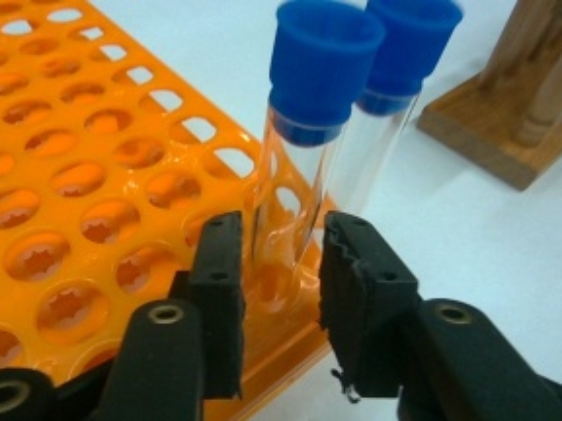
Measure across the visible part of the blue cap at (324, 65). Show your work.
True span ≈ 1.5 cm
Edge pixels: (271, 58), (368, 71)
Apparent span = √((368 - 271)² + (71 - 58)²) = 98 px
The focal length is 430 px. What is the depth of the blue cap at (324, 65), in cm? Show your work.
Depth = focal length × true span / apparent span = 430 × 1.5 / 98 = 6.6 cm
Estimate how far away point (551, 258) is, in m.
0.191
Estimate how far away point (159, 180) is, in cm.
14.2
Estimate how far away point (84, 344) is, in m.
0.105
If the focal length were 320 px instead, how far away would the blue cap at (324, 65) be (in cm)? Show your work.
Depth = focal length × true span / apparent span = 320 × 1.5 / 98 = 4.9 cm
